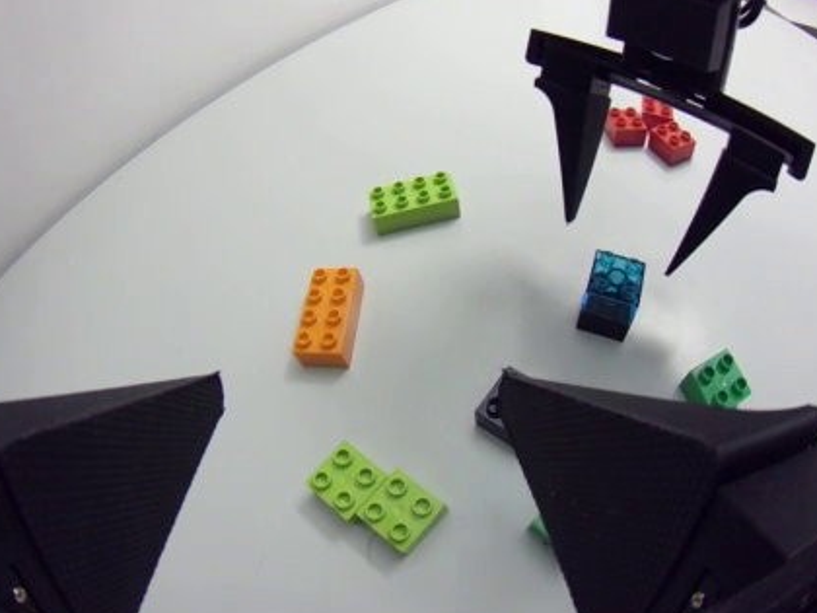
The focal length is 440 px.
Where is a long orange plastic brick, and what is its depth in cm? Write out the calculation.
Position in the image: (323, 343)
Endpoints: (319, 364), (338, 268)
Size in pixels = √((338 − 319)² + (364 − 268)²) = 98 px
Real size ≈ 6.2 cm
Depth = focal length × real size ÷ size in pixels = 440 × 6.2 ÷ 98 = 27.8 cm
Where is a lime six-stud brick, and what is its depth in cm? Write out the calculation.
Position in the image: (419, 203)
Endpoints: (369, 213), (456, 192)
Size in pixels = √((456 − 369)² + (213 − 192)²) = 89 px
Real size ≈ 6.4 cm
Depth = focal length × real size ÷ size in pixels = 440 × 6.4 ÷ 89 = 31.6 cm
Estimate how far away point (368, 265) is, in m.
0.312
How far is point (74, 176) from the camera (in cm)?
51.4
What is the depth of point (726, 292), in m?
0.215
